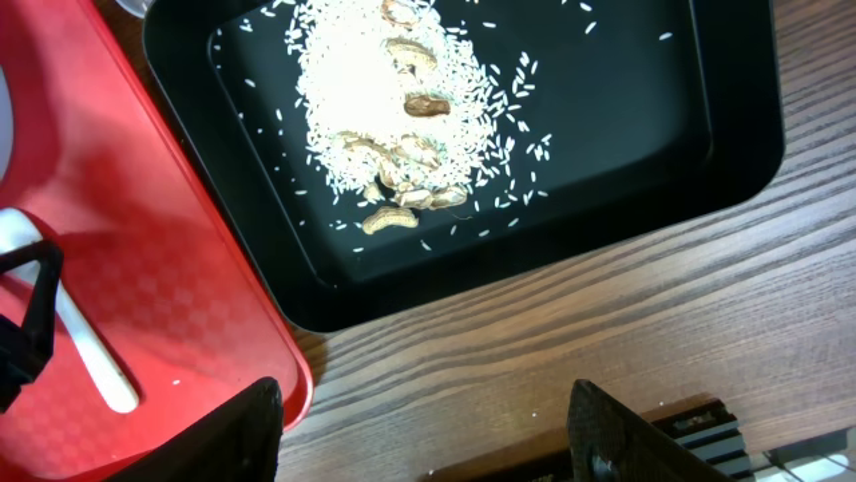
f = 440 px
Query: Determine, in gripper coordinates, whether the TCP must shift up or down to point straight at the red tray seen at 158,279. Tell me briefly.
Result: Move the gripper down.
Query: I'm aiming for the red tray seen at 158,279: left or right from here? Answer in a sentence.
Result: With the gripper as reference, the red tray seen at 158,279 sits to the left.
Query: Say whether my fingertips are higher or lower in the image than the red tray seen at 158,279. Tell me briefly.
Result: The fingertips are lower in the image.
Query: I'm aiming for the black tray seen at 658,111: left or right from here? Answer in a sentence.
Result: With the gripper as reference, the black tray seen at 658,111 sits to the right.
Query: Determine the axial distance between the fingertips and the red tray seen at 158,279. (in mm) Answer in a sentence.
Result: Counting only the direction the gripper points, the red tray seen at 158,279 is ahead of the jaw tips by 174 millimeters.
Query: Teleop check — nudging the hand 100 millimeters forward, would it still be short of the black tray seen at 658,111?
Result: Yes
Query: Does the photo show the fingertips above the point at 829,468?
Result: Yes.
